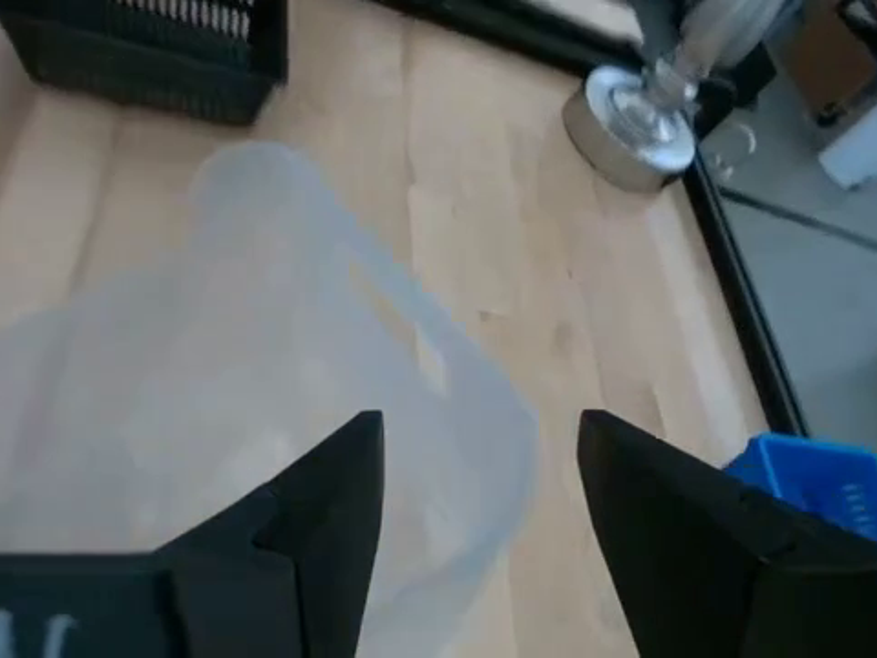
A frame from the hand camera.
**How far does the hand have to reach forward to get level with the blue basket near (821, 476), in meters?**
~0.247 meters.

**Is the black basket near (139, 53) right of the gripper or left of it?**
Left.

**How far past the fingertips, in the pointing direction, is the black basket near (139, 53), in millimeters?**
~264 millimeters.

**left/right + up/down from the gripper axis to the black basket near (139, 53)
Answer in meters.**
0.169 meters to the left; 0.086 meters up.

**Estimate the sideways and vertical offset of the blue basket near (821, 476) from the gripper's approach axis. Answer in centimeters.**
26.1 centimeters to the right; 17.8 centimeters down.

